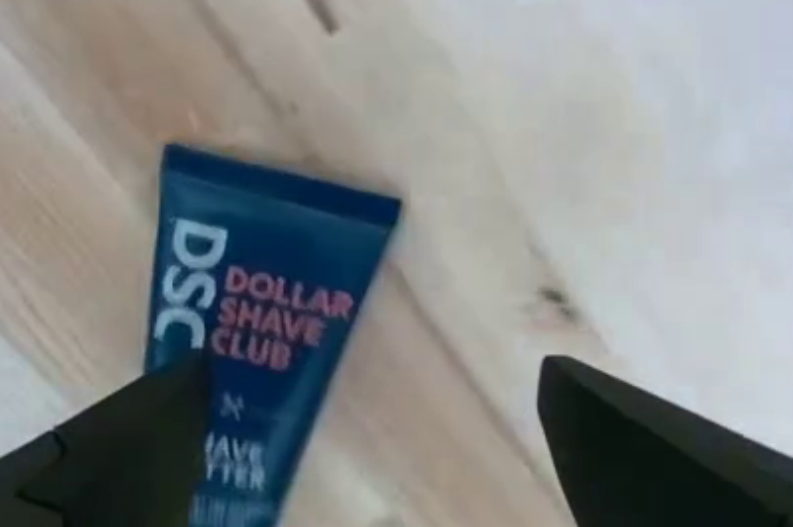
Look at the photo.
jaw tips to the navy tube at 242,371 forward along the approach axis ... 14 mm
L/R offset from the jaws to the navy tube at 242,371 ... left by 25 mm
